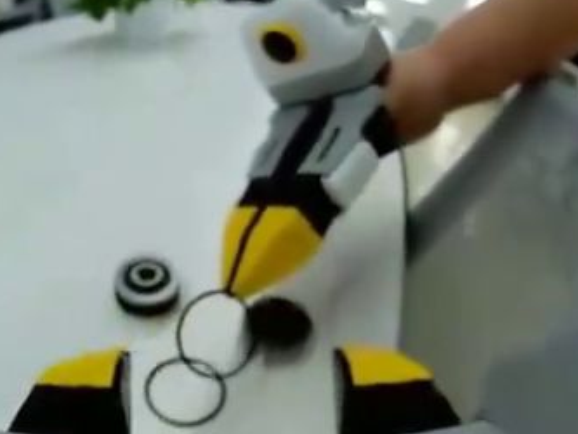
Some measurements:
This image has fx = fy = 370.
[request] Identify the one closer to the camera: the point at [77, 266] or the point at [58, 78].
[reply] point at [77, 266]
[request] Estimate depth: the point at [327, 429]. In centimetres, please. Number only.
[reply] 18.2
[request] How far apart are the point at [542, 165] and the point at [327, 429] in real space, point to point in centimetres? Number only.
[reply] 24.4
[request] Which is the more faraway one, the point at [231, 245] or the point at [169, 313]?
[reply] point at [169, 313]
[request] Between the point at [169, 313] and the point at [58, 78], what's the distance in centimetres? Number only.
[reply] 52.9
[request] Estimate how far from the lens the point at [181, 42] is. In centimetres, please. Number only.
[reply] 78.9
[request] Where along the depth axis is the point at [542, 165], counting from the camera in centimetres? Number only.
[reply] 24.4
